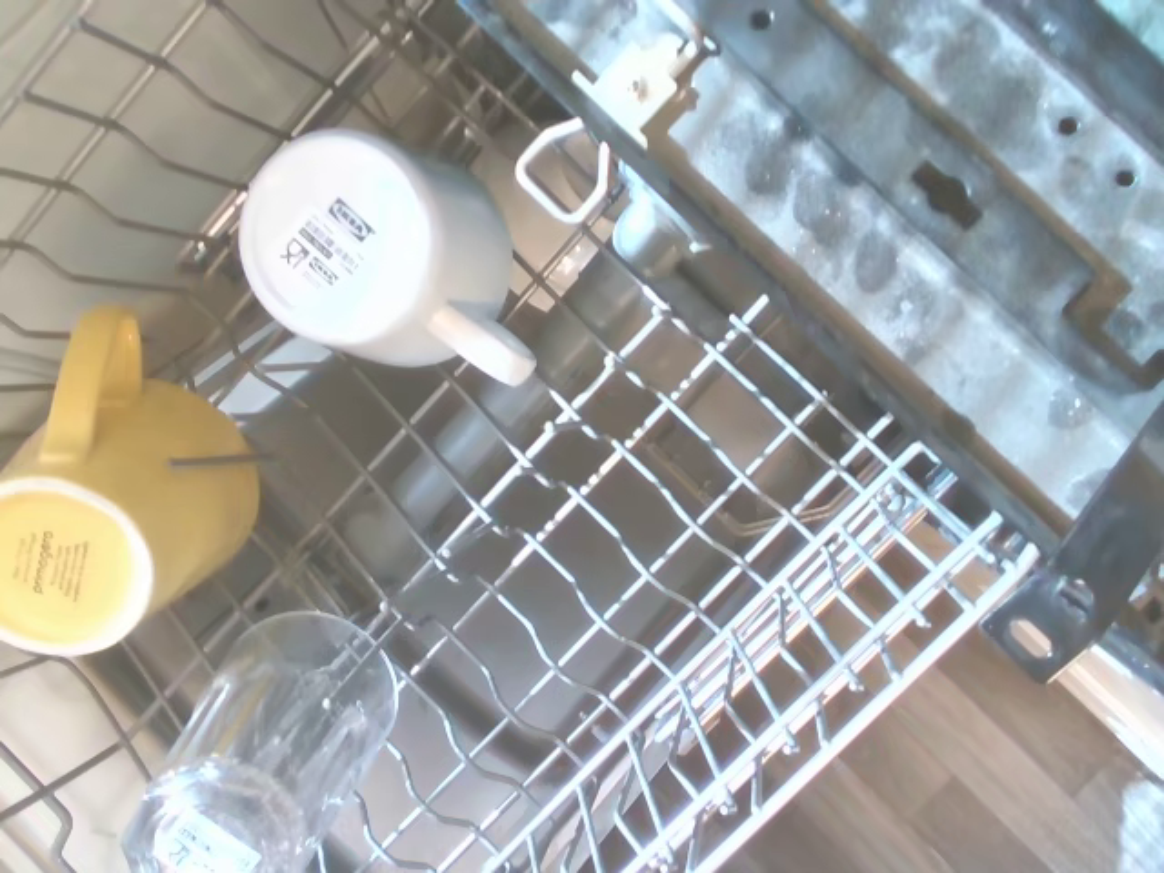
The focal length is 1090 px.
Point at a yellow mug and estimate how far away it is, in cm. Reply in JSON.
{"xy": [115, 528], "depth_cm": 44.2}
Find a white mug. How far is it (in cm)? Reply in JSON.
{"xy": [373, 246], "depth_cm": 43.5}
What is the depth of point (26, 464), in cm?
45.0
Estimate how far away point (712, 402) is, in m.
0.507
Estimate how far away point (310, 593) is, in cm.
54.8
